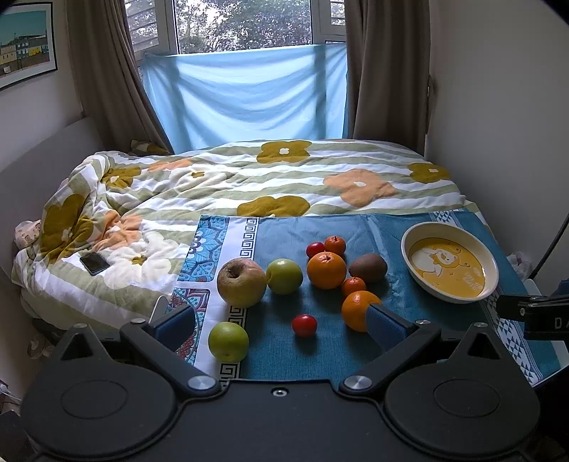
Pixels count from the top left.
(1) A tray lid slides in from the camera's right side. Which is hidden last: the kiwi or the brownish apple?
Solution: the brownish apple
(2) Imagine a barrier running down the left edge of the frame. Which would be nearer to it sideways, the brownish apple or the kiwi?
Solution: the brownish apple
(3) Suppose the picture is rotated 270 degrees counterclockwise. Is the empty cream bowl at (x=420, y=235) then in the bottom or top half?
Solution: bottom
